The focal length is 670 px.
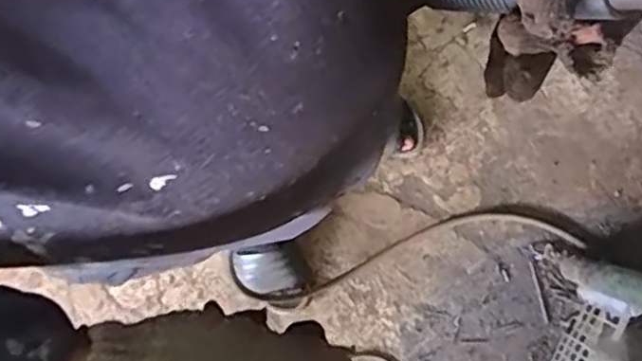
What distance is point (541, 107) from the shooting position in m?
1.238

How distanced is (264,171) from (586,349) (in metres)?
0.935

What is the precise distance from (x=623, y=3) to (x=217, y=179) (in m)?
0.199

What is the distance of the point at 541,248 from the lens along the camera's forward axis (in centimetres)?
121.8

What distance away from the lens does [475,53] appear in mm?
1266

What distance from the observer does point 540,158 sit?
48.89 inches

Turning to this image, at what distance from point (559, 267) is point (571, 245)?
0.046 m

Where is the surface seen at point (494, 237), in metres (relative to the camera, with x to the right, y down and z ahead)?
(0.329, 0.105, 1.233)

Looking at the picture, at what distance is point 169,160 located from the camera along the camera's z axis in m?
0.274

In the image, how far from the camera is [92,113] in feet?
0.791

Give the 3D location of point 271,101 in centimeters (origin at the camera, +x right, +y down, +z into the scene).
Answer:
(-1.8, -3.2, 27.7)

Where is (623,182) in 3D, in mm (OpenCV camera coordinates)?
(580, 5, 1213)

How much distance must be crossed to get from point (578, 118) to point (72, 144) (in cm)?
114.7

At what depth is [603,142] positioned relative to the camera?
4.013 feet

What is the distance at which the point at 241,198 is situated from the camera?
0.314 meters

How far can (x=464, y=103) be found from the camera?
1255 mm

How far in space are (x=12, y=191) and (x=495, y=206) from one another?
108.0cm
